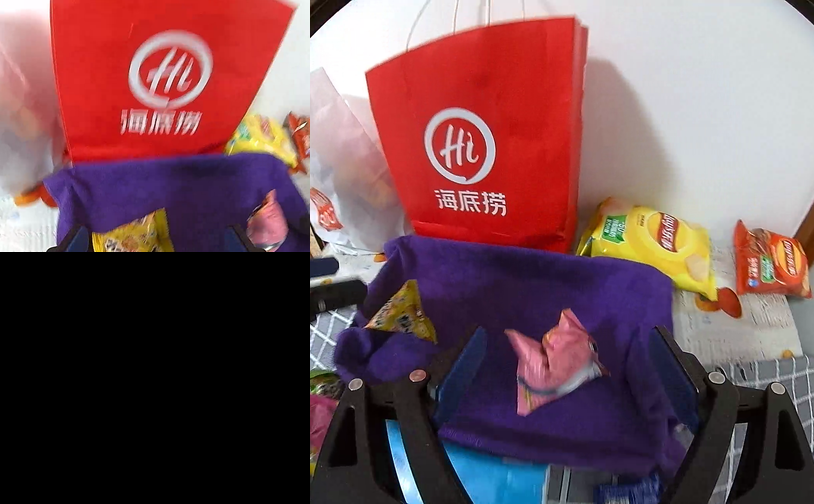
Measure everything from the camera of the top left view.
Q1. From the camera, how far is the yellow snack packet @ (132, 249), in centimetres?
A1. About 16.5 cm

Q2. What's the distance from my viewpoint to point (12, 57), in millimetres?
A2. About 195 mm

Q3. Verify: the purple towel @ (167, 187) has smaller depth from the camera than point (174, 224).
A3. No

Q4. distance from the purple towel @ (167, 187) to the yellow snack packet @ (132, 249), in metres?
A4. About 0.116 m

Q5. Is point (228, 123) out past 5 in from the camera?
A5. Yes

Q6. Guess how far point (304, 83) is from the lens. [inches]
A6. About 16.2 in

